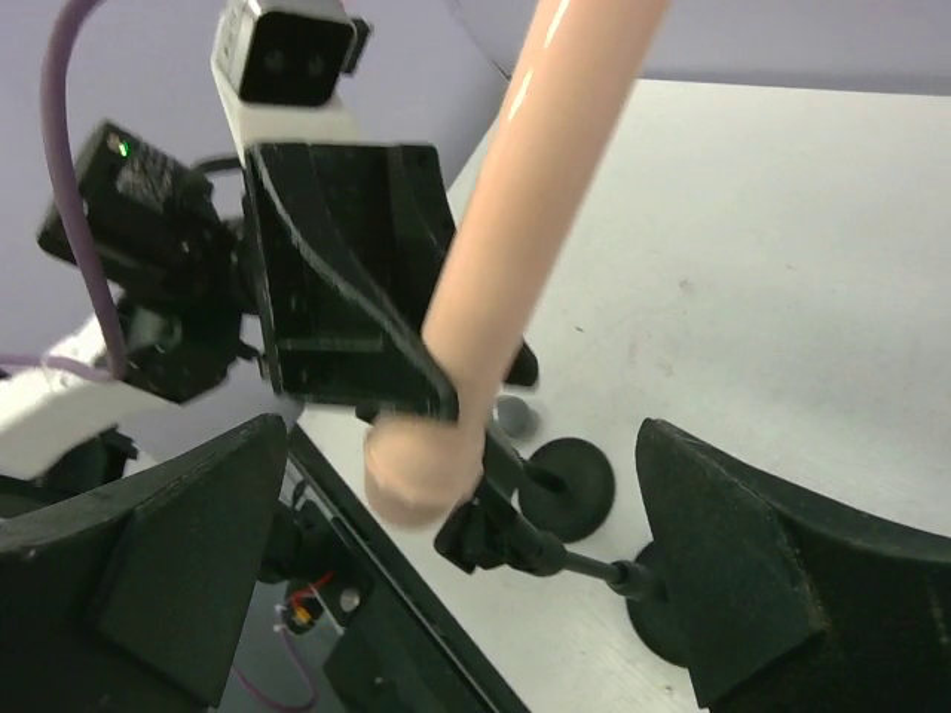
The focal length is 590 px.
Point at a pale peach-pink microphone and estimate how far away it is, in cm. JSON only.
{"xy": [586, 45], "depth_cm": 15.0}
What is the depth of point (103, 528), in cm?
7.5
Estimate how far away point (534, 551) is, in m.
0.30
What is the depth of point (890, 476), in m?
0.45
